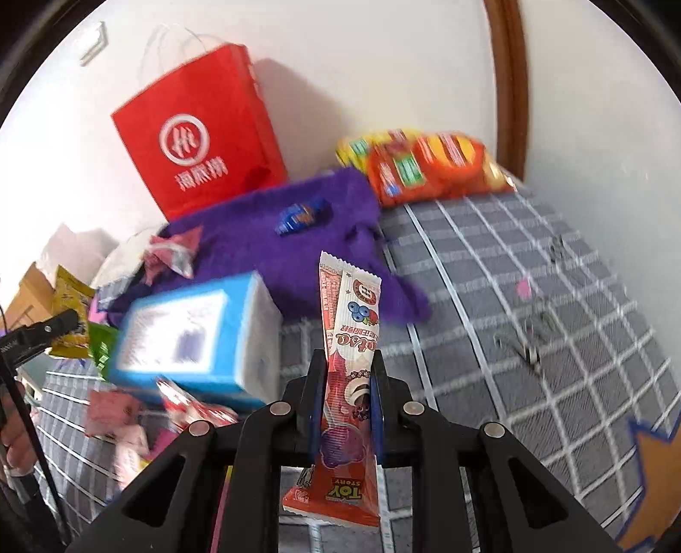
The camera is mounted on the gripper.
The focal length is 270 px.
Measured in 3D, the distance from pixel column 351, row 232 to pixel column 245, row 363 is 15.9 cm.
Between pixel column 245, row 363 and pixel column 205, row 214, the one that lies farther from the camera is pixel column 205, row 214.
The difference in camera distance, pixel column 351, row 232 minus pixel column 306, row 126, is -17.6 cm.
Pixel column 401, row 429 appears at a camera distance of 6.9 cm.
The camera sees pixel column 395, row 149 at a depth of 31.0 cm.
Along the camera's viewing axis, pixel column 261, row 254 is 30.4 cm out.
